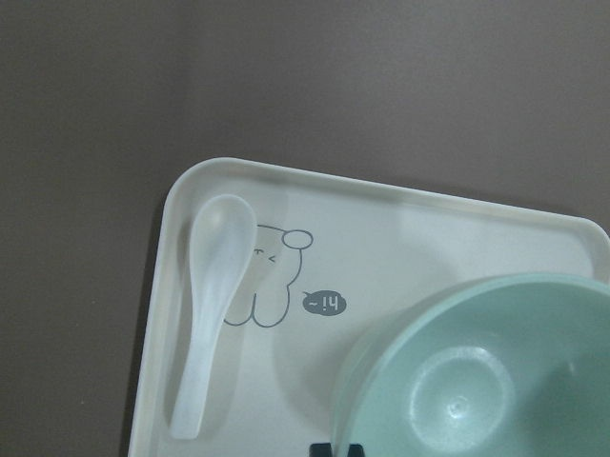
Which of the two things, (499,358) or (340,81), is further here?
(340,81)

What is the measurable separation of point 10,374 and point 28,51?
177 millimetres

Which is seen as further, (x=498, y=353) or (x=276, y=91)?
(x=276, y=91)

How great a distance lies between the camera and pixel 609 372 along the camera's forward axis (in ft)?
0.641

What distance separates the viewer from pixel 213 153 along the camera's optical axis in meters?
0.260

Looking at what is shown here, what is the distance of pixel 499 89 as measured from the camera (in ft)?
0.975

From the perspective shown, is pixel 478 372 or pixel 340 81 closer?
pixel 478 372

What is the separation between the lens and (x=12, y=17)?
23.4 cm

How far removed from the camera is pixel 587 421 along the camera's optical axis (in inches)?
7.98

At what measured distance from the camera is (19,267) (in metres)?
0.243

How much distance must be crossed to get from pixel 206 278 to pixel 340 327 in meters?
0.092

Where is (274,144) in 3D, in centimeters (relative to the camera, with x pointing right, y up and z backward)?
(-1.8, 5.3, -26.8)

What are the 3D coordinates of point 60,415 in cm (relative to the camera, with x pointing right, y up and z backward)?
(-14.0, -10.6, -25.3)

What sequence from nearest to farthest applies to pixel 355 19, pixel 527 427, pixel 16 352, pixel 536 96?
pixel 527 427
pixel 16 352
pixel 355 19
pixel 536 96

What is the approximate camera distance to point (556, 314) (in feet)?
0.658

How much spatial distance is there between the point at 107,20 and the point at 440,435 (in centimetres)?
28.4

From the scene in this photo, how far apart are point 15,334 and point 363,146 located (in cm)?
22.9

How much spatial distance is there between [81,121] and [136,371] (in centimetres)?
14.6

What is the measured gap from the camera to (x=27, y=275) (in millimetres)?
244

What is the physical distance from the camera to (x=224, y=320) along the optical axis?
10.50 inches

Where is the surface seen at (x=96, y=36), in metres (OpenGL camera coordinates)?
(-0.115, 0.107, -0.243)

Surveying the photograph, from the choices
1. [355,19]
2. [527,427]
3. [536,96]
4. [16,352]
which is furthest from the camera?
[536,96]

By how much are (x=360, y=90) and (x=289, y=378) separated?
18.6cm
